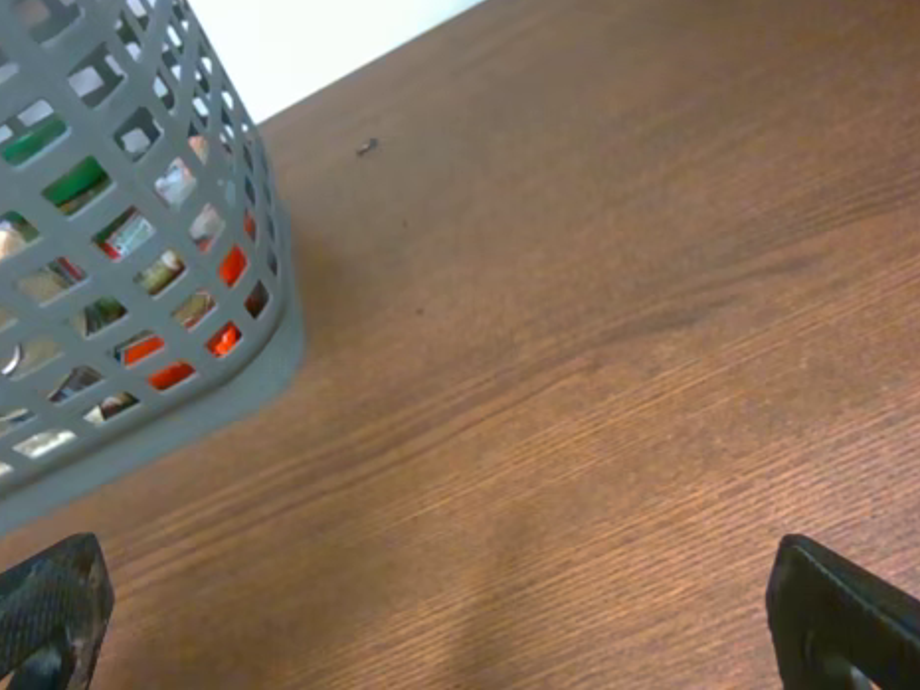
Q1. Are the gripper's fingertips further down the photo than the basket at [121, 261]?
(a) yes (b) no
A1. a

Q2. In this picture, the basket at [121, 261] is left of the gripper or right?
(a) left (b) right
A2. a

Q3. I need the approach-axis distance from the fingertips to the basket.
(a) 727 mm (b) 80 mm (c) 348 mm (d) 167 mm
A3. d

